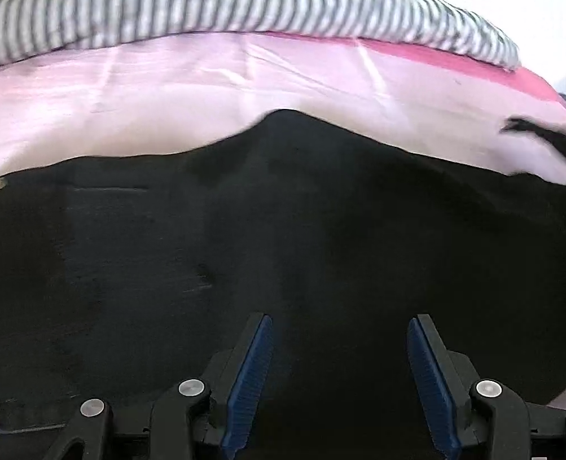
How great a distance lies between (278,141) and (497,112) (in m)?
0.323

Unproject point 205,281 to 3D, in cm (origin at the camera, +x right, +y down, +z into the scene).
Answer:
(-3.7, 2.4, 15.9)

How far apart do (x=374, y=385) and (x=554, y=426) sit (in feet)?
0.300

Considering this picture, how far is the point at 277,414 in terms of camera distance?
0.132 m

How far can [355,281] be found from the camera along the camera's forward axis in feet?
0.562

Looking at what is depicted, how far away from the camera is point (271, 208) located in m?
0.186

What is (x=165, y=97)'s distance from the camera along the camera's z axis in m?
0.268

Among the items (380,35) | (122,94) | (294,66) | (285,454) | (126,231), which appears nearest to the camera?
(285,454)

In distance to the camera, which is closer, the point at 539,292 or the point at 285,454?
the point at 285,454

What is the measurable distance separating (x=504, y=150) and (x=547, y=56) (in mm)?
605

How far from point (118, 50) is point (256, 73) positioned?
15.9cm

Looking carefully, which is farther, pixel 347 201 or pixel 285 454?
pixel 347 201

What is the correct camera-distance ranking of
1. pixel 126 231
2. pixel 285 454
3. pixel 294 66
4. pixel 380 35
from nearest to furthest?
pixel 285 454
pixel 126 231
pixel 294 66
pixel 380 35

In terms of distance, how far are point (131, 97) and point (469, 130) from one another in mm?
331

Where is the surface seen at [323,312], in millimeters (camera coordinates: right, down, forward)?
(19, 39, 159)

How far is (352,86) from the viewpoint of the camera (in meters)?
0.325

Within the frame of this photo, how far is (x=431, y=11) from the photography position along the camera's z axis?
0.395m

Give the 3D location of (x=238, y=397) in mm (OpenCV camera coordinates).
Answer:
(-12, 40, 77)

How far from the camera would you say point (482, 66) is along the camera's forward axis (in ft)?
1.503

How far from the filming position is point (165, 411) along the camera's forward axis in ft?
0.224

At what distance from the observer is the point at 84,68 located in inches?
11.10

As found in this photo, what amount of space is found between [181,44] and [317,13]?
0.161 metres

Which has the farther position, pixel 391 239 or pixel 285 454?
pixel 391 239
